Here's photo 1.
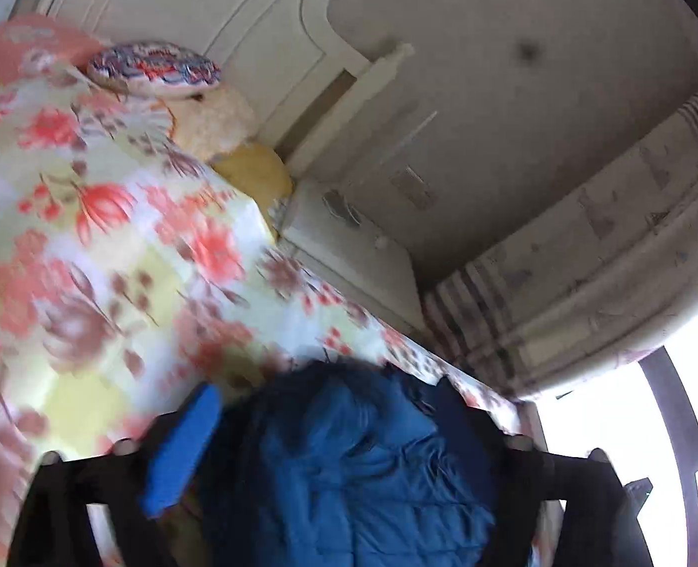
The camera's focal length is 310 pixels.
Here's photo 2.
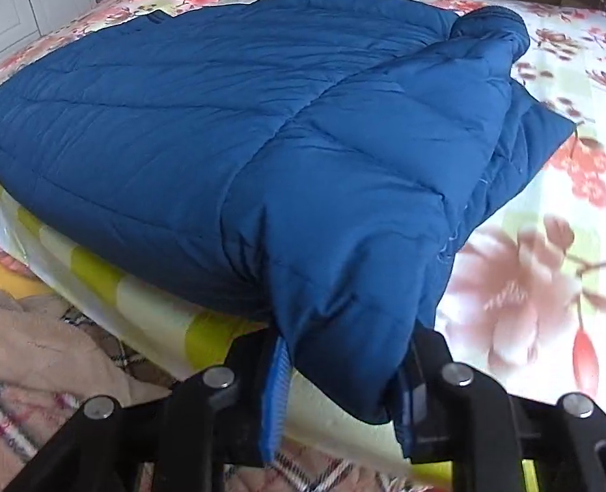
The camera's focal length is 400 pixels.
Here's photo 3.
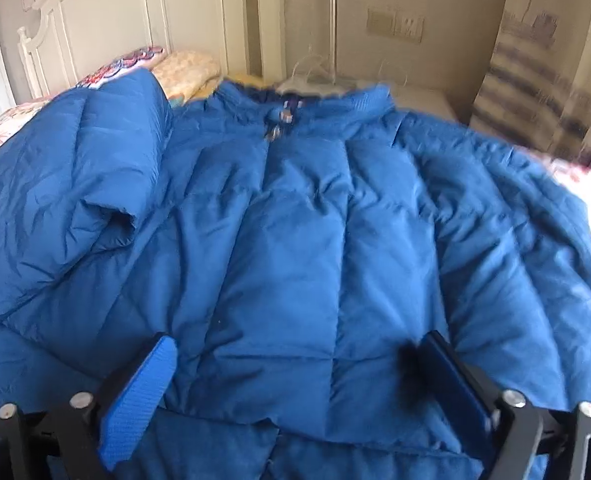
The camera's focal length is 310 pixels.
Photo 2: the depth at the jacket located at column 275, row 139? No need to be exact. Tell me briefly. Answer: 0.13 meters or so.
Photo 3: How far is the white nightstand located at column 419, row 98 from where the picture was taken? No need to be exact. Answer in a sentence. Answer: I'd estimate 0.79 meters.
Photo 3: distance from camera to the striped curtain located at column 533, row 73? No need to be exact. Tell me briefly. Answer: Roughly 0.46 meters from the viewpoint.
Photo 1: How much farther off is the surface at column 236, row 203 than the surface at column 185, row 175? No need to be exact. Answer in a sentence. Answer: The gap is 0.06 meters.
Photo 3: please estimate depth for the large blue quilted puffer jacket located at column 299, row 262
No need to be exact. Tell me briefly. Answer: Approximately 0.14 meters.
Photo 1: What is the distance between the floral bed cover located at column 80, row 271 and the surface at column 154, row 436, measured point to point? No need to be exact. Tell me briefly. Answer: roughly 0.16 meters
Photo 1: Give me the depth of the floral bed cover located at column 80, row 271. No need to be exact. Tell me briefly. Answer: Around 0.15 meters.
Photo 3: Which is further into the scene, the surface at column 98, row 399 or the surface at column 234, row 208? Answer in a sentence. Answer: The surface at column 234, row 208 is the more distant one.
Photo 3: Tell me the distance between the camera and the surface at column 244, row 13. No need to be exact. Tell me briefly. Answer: Maybe 0.81 meters.
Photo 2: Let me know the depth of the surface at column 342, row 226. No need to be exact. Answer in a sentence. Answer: The camera is 0.10 meters from the surface at column 342, row 226.
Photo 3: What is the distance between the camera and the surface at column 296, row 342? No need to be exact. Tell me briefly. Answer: 0.12 meters from the camera.
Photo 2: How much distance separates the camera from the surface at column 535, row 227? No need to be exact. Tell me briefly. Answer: Maybe 0.18 meters.
